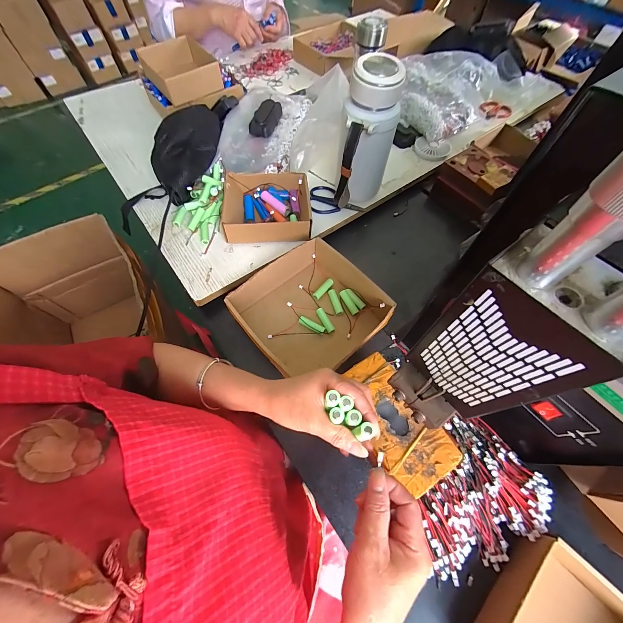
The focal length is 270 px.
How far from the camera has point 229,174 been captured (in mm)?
539

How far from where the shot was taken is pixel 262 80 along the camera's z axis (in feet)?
2.802

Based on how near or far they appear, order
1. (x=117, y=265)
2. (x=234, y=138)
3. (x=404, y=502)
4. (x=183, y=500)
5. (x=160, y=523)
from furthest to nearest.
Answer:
(x=117, y=265)
(x=234, y=138)
(x=404, y=502)
(x=183, y=500)
(x=160, y=523)

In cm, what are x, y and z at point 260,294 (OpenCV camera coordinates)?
(-9.3, -3.0, 50.1)

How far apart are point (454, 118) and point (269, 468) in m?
0.847

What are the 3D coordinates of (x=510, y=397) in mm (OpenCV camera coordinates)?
(117, 50, 160)

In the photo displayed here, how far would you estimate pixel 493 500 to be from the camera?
346 mm

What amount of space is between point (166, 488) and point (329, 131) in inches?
23.73

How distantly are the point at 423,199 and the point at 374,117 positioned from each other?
32.1 cm

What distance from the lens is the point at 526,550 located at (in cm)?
32.4

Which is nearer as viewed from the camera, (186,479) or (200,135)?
(186,479)

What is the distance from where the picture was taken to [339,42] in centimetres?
85.3

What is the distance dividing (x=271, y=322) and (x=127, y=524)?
34.1cm

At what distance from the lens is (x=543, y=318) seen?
118 millimetres

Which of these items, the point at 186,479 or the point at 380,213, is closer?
the point at 186,479

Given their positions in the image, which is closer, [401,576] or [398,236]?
[401,576]

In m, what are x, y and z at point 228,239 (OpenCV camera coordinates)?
(-0.157, -0.135, 0.515)

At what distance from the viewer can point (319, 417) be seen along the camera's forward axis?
0.864ft

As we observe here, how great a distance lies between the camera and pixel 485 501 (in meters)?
0.344

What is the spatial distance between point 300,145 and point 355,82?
125 mm

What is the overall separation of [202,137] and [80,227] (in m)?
0.335

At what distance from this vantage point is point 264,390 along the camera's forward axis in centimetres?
28.9

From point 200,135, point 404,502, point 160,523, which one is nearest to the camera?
point 160,523
